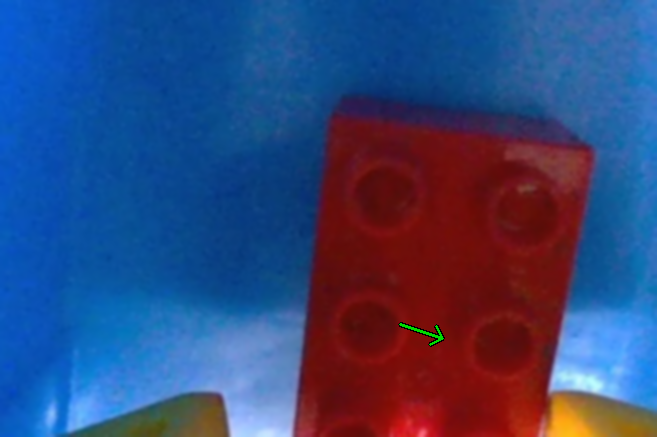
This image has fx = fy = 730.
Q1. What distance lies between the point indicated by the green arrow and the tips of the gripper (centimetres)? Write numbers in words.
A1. two centimetres

